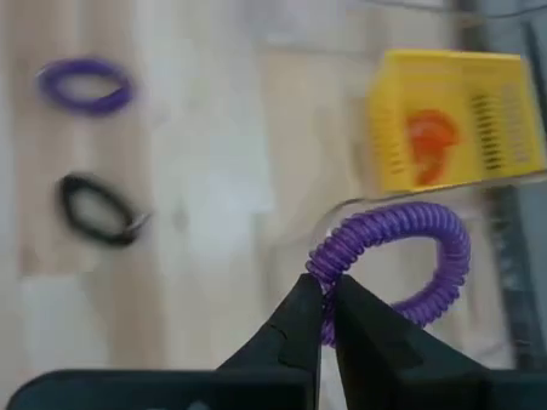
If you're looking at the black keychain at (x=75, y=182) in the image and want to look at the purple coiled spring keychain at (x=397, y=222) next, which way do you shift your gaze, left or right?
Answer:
right
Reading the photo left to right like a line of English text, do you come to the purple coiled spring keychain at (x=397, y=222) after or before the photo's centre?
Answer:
after
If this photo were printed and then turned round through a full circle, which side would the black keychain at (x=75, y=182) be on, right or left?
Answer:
left
